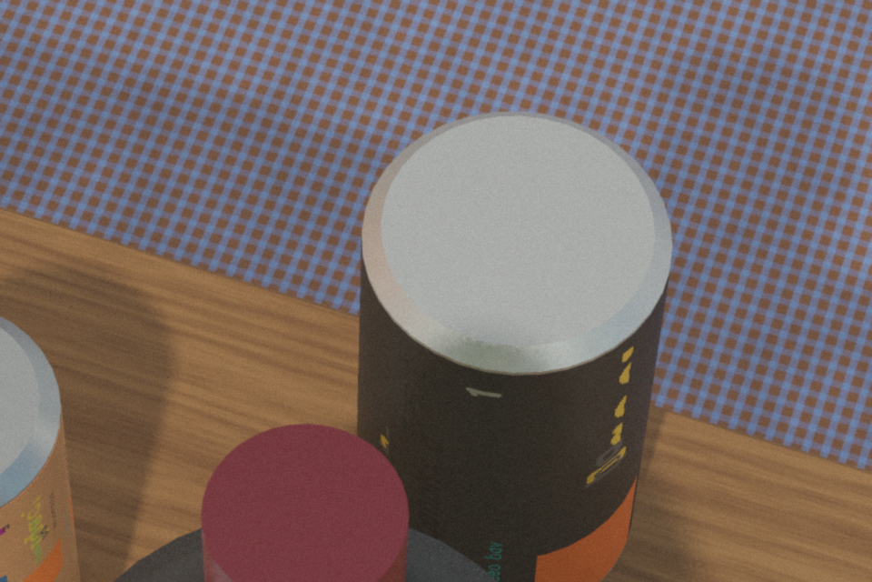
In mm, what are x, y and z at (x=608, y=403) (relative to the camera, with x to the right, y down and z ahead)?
(37, 24, 808)

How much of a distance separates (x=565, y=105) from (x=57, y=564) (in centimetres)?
123.8

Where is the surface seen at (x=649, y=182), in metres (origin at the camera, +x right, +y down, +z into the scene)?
(0.046, -0.023, 0.809)

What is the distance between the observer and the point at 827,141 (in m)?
2.00

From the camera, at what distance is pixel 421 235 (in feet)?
2.61

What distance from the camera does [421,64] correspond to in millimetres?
2023

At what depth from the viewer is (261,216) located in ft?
6.46

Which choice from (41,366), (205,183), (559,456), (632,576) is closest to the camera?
(41,366)

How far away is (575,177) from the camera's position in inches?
31.71

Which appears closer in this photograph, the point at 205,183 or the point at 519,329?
the point at 519,329

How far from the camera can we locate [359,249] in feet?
6.43

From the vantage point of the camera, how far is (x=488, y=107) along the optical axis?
6.593ft

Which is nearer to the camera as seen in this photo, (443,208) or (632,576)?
(443,208)

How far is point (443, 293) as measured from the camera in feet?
2.59

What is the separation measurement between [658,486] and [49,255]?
0.16 metres

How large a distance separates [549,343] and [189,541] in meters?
0.20

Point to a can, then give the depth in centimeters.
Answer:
(514, 339), 78.4 centimeters

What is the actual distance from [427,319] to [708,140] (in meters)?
1.23
